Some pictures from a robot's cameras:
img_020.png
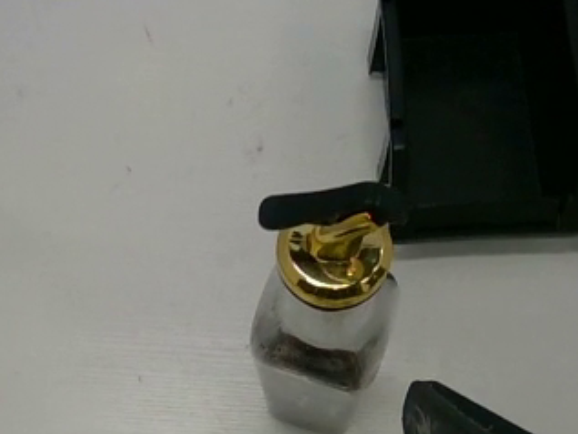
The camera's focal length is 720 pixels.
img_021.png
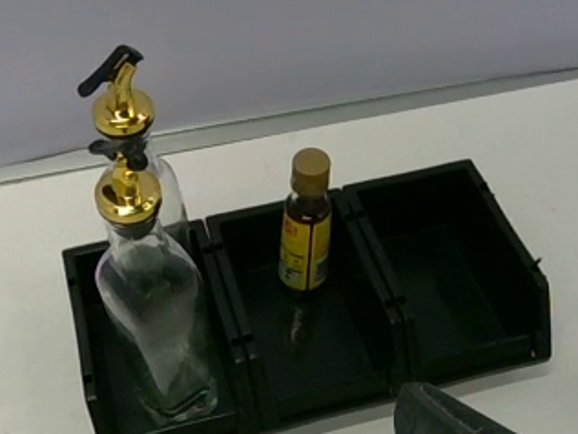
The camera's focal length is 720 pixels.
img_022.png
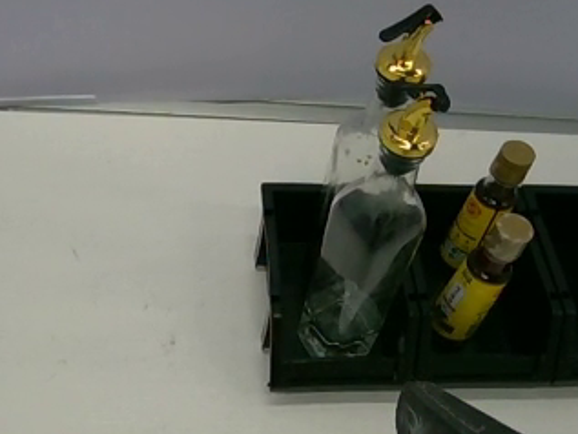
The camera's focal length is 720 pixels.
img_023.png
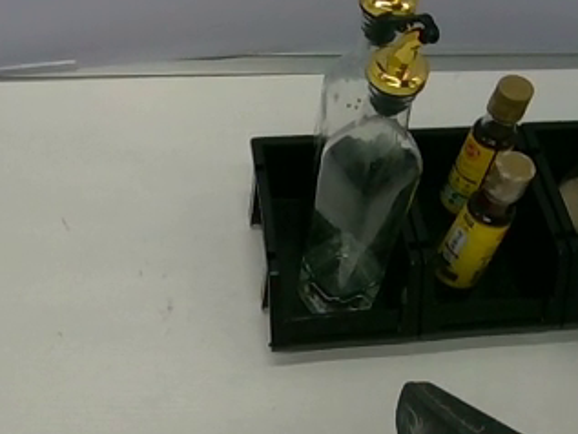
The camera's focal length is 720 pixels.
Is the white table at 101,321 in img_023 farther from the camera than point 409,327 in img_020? yes
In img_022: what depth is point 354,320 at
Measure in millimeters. 564
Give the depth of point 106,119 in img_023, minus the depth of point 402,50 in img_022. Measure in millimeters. 268
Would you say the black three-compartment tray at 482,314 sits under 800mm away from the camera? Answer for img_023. yes
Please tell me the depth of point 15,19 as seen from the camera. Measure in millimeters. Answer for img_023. 747
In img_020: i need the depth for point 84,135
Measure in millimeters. 532
